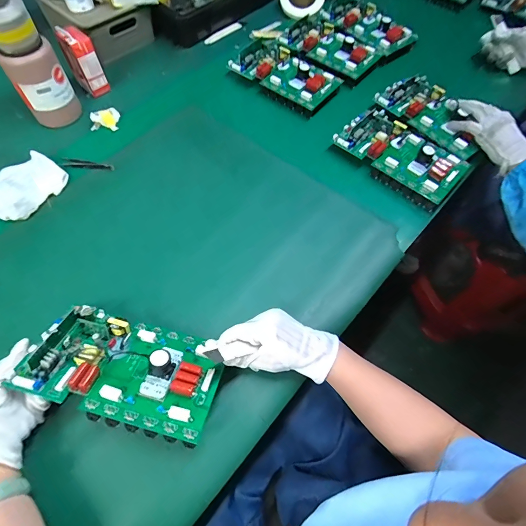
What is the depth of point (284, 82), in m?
0.72
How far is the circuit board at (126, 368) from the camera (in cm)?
40.2
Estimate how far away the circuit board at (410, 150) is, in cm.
65.0
